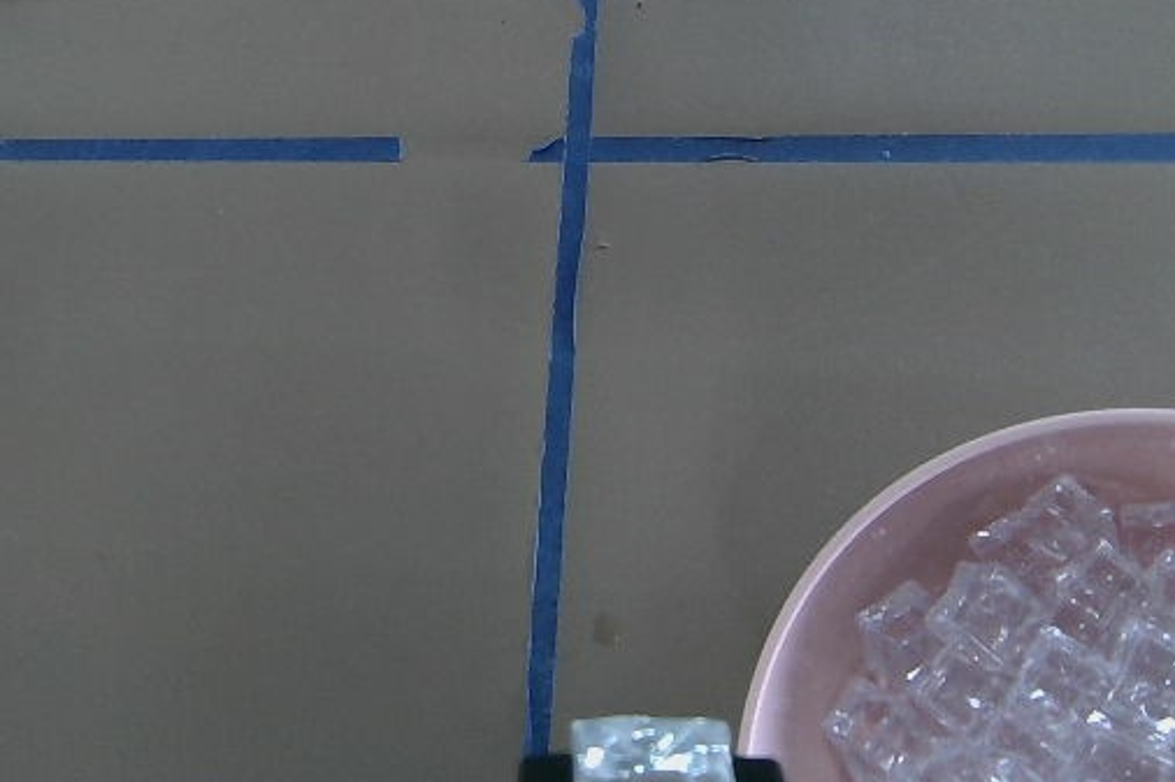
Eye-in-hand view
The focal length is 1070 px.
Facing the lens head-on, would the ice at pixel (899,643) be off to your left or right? left
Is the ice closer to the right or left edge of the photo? right
